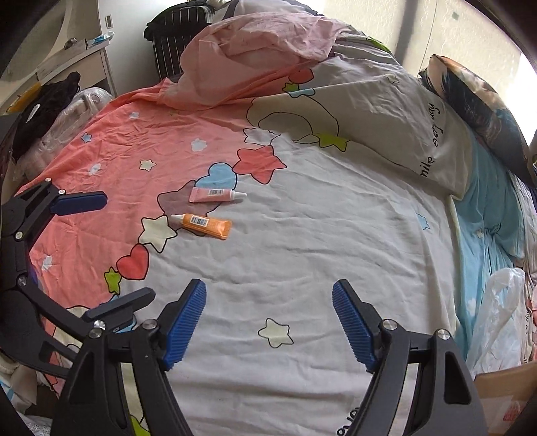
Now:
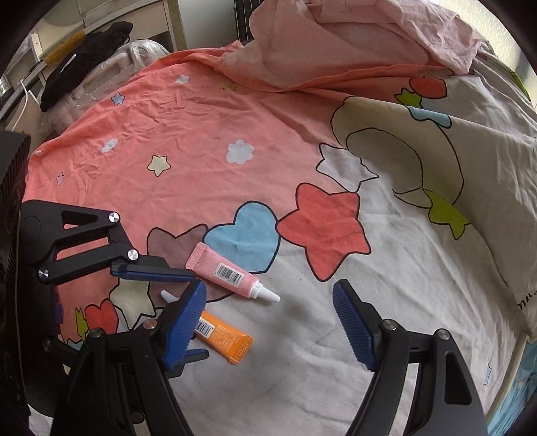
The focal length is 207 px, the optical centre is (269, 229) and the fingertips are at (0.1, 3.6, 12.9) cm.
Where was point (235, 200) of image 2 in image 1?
[206, 165]
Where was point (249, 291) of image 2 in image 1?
[230, 194]
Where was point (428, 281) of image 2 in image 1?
[329, 172]
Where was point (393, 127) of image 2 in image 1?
[285, 108]
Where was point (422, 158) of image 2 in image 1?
[307, 118]
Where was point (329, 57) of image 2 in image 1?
[238, 78]
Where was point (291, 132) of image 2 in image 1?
[224, 128]
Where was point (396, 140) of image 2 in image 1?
[289, 114]
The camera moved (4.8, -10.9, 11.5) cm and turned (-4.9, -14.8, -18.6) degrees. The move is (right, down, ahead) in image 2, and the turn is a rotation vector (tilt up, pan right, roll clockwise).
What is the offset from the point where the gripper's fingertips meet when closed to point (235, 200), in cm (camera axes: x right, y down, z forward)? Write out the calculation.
Same point in image 1: (206, 165)
Lens distortion: too large to triangulate
Estimated depth ≈ 17.7 cm
Right of the camera = (x - centre x) × depth / focal length = (235 - 269) × 17.7 / 207 = -2.9 cm
Down from the camera = (y - centre y) × depth / focal length = (200 - 229) × 17.7 / 207 = -2.5 cm
Offset = (right, down, depth) - fingertips = (-2.9, -2.5, 17.7) - (0.1, 3.6, 12.9) = (-3.0, -6.1, 4.8) cm
Between the fingers? no
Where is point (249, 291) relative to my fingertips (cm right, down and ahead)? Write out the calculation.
Same point in image 1: (230, 194)
Lens distortion: small
Corrected for the turn = (230, 194) rotated by (4.9, 14.8, 18.6) degrees = (299, 174)
Parallax in y = 174 - 291 = -117 px
Pixels from centre = 174 - 229 = -55 px
Depth = (focal length × move down - pixels from centre × move ahead) / parallax = (207 × (-10.9) - (-55) × 11.5) / (-117) = (-2256.3 - (-632.5)) / (-117) = -1623.8 / (-117) = 13.9 cm
Right of the camera ≈ -1.4 cm
Down from the camera ≈ 4.4 cm
Offset = (right, down, depth) - fingertips = (-1.4, 4.4, 13.9) - (0.1, 3.6, 12.9) = (-1.5, 0.8, 1.0) cm
Between the fingers? maybe
